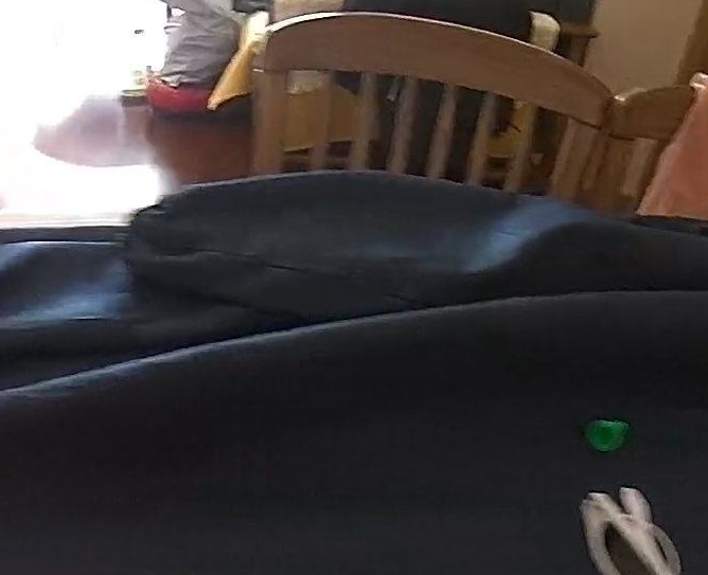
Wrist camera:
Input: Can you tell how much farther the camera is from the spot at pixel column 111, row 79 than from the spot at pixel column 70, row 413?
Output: 98.1 inches
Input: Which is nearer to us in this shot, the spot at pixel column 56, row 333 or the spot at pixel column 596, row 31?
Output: The spot at pixel column 56, row 333
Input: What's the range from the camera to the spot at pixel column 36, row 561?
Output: 12.1 inches
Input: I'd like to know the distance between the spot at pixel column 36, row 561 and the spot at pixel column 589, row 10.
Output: 81.1 inches
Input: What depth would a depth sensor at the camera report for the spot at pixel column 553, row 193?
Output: 41.6 inches
